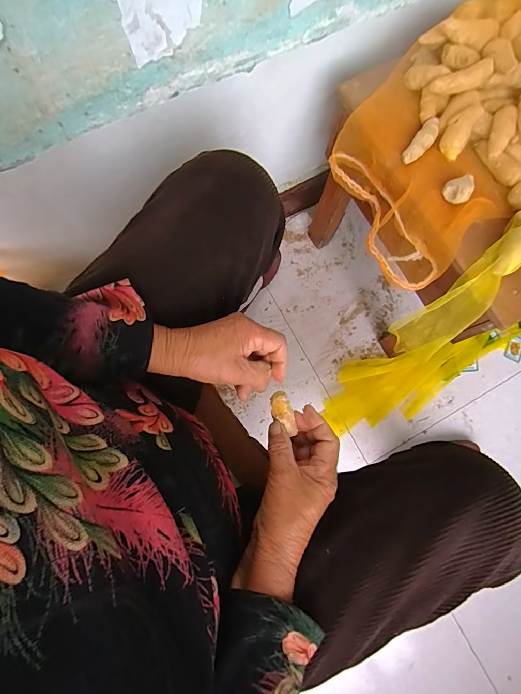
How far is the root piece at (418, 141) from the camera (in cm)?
49.2
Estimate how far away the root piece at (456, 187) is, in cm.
46.1
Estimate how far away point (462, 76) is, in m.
0.474
